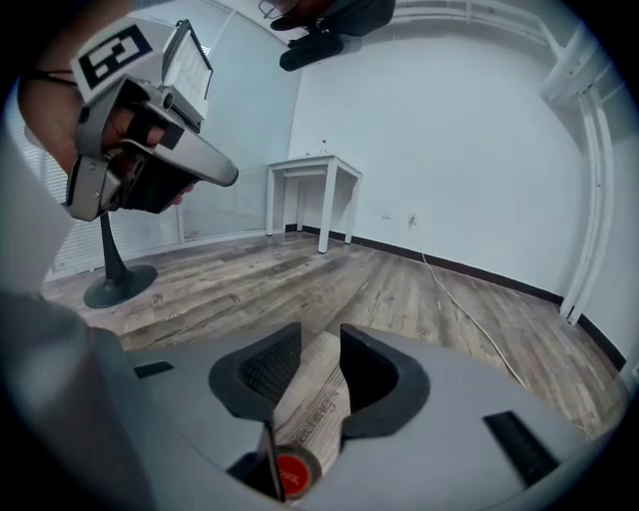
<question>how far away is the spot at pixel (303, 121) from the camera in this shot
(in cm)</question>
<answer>151</answer>
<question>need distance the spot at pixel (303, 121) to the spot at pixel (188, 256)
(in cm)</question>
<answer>187</answer>
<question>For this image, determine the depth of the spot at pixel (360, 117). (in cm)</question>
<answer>129</answer>
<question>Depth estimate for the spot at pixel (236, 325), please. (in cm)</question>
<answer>41</answer>
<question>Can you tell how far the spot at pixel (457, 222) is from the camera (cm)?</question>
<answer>105</answer>
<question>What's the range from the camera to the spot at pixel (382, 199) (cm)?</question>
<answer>140</answer>
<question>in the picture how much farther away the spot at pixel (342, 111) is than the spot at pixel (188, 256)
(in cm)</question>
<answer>56</answer>
